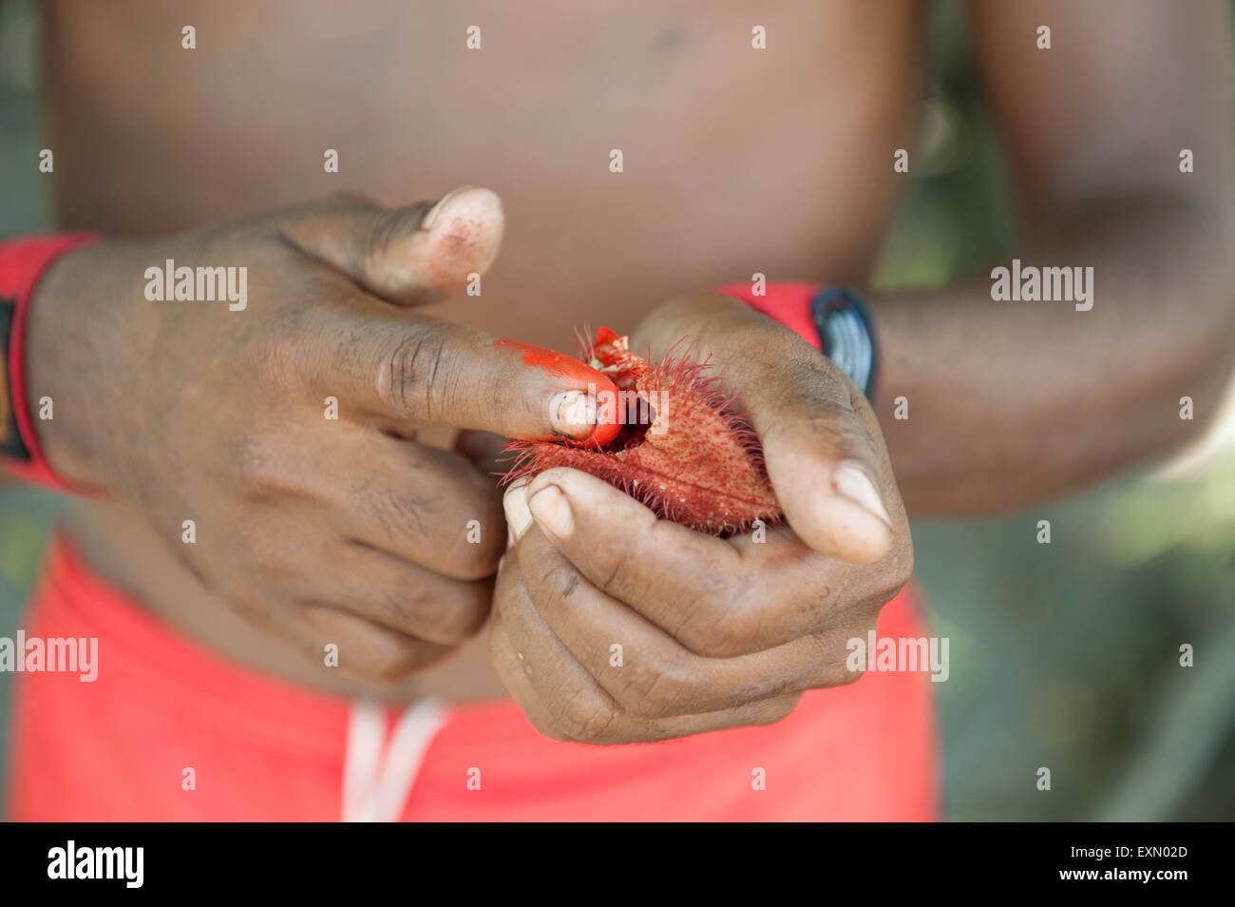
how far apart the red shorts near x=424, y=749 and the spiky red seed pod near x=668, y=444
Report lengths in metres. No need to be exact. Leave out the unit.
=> 0.14
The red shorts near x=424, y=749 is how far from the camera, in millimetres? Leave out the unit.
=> 328
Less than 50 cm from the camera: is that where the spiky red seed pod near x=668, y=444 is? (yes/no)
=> yes
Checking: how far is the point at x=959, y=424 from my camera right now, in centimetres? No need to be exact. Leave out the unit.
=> 31
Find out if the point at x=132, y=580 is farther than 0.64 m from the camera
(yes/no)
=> no
